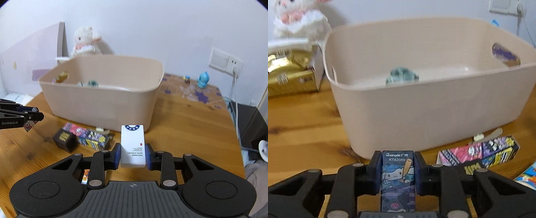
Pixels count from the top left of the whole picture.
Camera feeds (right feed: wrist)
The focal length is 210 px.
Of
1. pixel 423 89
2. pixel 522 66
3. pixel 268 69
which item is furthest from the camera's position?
pixel 268 69

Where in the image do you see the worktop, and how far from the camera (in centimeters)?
(294, 131), 29.4 centimeters

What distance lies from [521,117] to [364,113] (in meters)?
0.281

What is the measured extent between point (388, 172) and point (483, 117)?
0.567 ft

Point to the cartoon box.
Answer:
(397, 179)

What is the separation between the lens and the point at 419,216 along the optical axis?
0.061 metres

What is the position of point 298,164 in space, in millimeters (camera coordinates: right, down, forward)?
(-141, 75, 246)

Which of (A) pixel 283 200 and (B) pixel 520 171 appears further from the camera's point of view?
(B) pixel 520 171

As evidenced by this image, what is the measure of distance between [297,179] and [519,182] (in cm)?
22.8

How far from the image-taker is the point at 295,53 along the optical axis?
1.151 ft

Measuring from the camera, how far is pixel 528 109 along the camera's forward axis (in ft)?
1.103

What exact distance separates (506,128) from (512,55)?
0.128m

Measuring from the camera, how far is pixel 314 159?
0.834 feet

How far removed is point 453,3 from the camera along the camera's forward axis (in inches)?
22.21

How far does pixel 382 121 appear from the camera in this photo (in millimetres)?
201

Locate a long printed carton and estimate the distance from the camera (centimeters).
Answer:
(478, 157), 23.0 centimeters

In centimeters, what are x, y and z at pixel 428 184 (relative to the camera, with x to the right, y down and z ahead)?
(1.3, 3.7, 9.7)

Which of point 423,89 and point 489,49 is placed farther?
point 489,49

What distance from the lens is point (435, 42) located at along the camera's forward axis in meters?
0.382

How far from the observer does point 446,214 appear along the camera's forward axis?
0.061 meters
